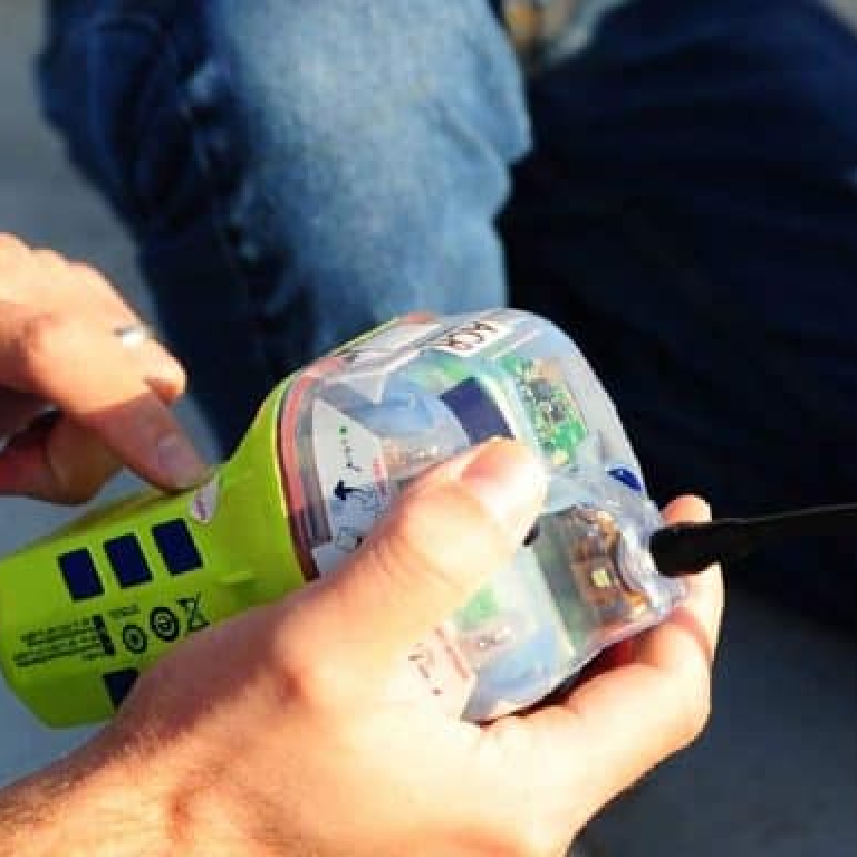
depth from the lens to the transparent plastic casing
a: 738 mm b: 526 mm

a

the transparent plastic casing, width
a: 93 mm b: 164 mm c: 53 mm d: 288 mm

a

